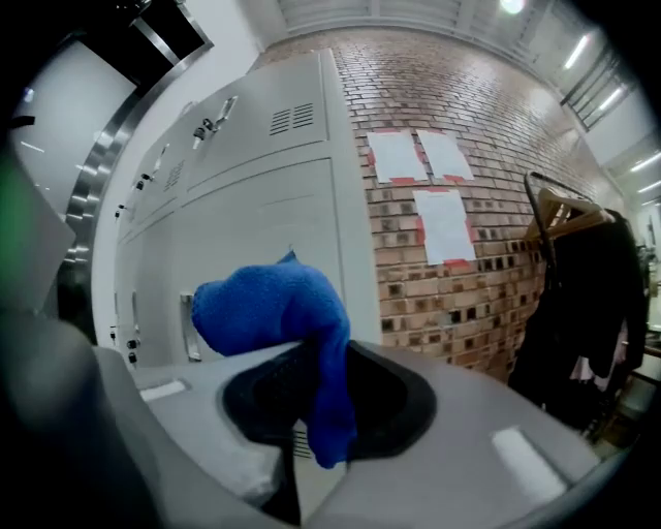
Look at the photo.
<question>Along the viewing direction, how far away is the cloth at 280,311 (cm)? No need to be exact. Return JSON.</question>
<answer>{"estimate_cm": 9}</answer>
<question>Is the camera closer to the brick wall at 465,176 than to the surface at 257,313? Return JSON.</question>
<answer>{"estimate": false}</answer>
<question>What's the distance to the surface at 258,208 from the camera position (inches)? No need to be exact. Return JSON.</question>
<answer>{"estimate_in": 7}</answer>
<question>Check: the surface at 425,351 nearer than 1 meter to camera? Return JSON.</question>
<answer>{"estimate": true}</answer>
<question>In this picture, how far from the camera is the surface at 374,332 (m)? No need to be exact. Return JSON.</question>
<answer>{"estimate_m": 0.13}</answer>
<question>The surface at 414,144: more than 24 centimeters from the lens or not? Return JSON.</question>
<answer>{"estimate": true}</answer>
